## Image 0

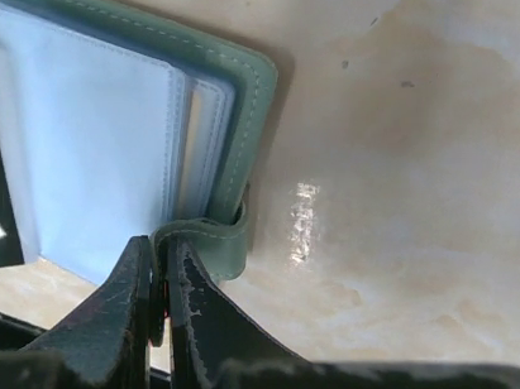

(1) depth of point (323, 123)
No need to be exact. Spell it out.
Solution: five inches
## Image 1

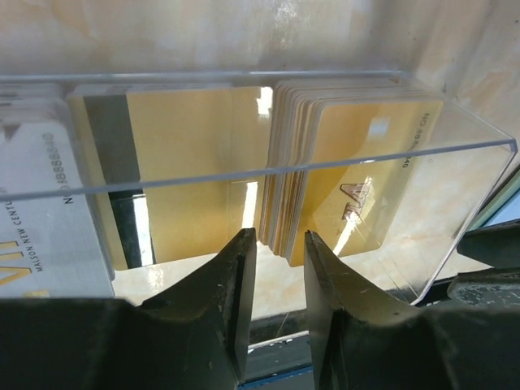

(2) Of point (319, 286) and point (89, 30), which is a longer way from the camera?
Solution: point (89, 30)
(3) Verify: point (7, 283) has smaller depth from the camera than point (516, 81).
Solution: yes
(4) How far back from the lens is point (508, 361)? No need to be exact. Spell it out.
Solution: one inch
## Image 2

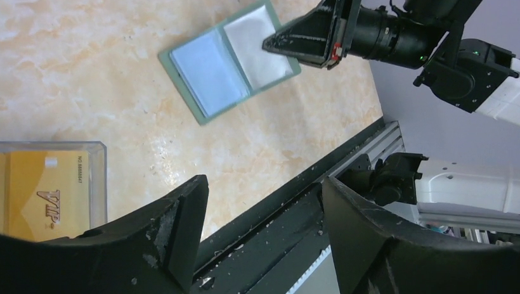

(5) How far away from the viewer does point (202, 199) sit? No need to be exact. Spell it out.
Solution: six inches
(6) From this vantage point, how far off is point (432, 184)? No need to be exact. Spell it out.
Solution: seventeen inches
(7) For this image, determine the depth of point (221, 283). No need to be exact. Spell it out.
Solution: fourteen inches
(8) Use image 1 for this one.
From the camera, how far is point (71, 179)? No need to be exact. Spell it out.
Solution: five inches
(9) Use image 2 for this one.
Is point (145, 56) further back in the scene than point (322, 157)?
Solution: no
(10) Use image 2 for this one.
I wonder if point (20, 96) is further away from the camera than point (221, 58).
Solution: no
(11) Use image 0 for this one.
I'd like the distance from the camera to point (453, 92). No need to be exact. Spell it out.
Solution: four inches
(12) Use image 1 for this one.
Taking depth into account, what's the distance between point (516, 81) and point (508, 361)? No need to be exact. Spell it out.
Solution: eight inches
